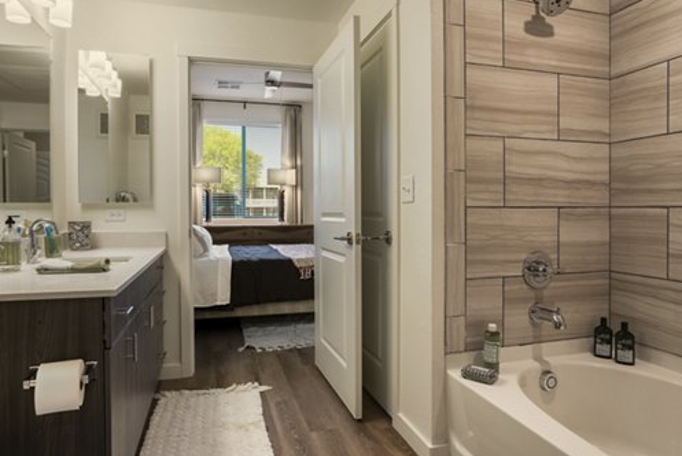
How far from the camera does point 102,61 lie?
8.47 feet

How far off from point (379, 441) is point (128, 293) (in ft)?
4.40

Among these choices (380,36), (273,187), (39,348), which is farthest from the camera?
(273,187)

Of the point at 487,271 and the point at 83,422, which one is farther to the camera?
the point at 487,271

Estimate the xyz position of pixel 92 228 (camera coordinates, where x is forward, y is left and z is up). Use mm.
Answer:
(2627, 1556, -2)

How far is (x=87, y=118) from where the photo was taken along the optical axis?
258 cm

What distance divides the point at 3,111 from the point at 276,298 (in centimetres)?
243

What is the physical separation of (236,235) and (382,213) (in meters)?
3.71

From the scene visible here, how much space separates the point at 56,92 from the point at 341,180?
69.3 inches

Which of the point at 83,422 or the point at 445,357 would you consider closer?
the point at 83,422

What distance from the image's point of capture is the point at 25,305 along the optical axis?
50.6 inches

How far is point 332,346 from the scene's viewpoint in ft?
8.55

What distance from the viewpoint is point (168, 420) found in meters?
2.19

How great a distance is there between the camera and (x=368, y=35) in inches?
95.3

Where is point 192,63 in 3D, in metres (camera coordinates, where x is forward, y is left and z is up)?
(2.78, 0.99, 1.10)

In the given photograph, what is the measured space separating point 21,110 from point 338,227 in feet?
5.54

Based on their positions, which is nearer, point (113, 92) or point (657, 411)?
point (657, 411)

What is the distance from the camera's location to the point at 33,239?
6.58 feet

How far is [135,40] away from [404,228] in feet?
6.84

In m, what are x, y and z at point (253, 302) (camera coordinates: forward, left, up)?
(3.74, 0.78, -0.66)

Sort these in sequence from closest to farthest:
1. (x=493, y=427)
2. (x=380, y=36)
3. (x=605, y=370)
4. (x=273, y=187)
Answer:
1. (x=493, y=427)
2. (x=605, y=370)
3. (x=380, y=36)
4. (x=273, y=187)

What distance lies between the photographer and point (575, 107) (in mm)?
1950

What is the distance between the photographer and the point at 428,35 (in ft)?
5.76
